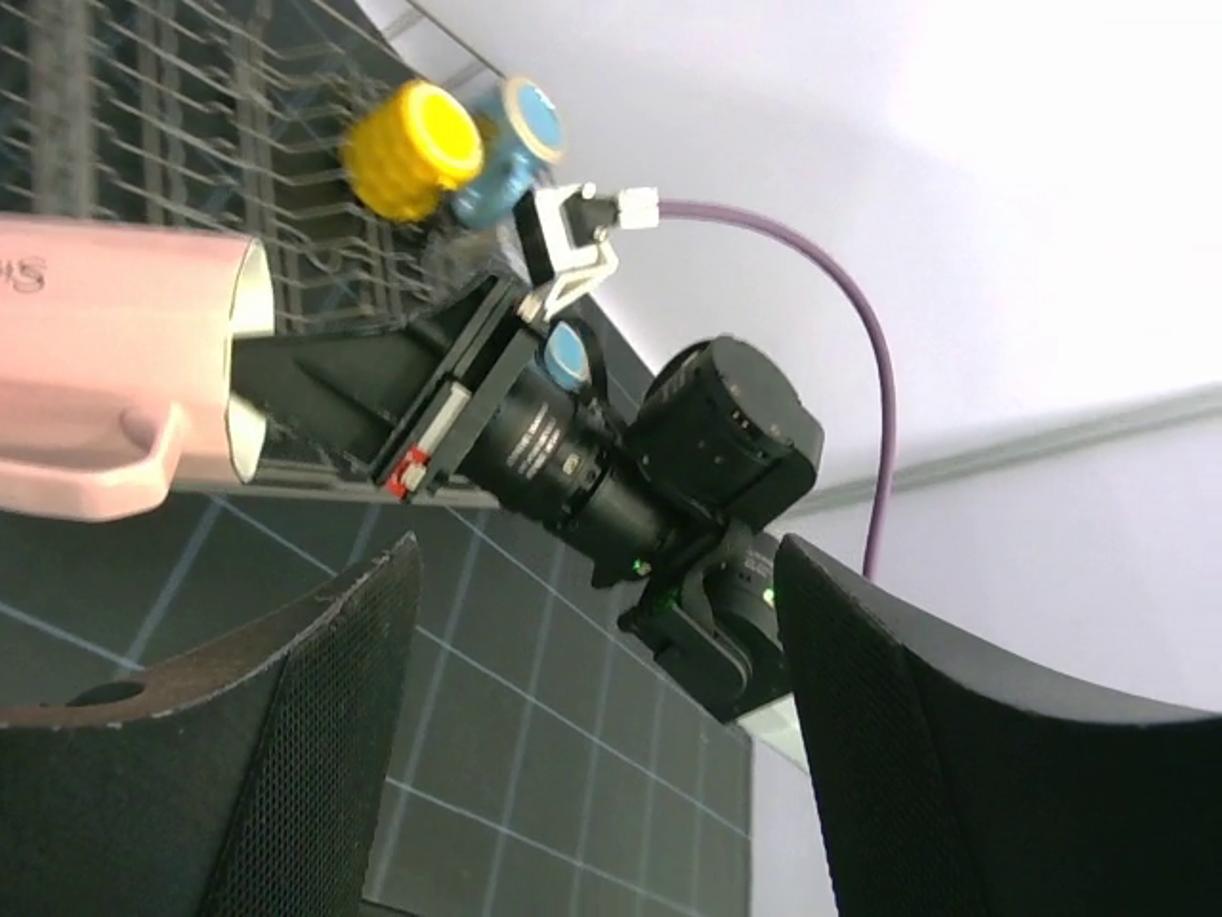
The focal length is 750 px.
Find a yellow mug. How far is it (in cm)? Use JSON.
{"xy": [413, 151], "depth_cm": 58.8}
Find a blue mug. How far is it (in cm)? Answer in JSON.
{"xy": [516, 115], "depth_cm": 66.5}
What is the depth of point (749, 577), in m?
0.338
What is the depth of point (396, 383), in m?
0.298
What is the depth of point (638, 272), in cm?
94.1
